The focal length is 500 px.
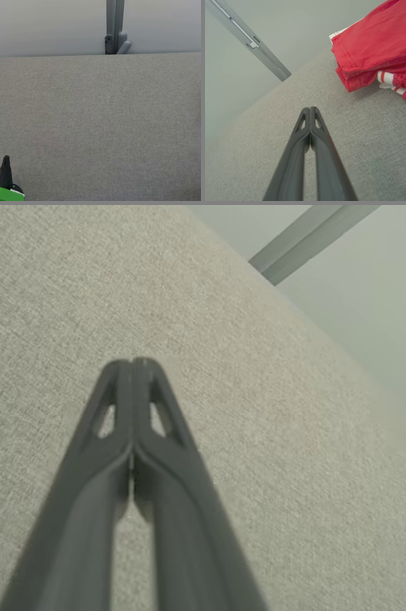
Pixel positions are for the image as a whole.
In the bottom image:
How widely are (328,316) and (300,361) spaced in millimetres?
486

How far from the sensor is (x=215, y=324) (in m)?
0.322

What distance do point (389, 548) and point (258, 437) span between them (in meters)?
0.115

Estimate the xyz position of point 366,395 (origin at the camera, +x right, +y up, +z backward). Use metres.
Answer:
(0.142, 0.013, -0.458)

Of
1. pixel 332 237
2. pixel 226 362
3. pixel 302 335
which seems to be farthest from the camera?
pixel 332 237

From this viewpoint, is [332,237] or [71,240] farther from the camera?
[332,237]

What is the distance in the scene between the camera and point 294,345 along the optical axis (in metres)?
0.403

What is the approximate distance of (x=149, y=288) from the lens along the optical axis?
0.936 feet

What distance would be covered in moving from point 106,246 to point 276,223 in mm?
522

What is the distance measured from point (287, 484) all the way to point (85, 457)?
22.2 cm

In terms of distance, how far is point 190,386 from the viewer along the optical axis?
265 mm

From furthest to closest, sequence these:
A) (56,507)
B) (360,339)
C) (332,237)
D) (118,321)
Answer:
(360,339) → (332,237) → (118,321) → (56,507)

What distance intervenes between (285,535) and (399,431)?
24.8 centimetres

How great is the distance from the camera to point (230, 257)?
0.427 meters

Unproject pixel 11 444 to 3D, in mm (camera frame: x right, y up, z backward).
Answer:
(-70, -14, -174)

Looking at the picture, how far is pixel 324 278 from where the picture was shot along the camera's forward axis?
2.625 ft

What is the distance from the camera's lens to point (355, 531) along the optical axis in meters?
0.314

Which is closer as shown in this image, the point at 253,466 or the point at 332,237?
the point at 253,466

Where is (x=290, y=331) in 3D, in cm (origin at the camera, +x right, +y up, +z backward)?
(7.2, 6.5, -41.8)

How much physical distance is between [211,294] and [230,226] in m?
0.446

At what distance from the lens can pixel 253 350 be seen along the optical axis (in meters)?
0.340

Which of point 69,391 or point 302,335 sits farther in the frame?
point 302,335

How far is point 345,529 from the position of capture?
0.307m
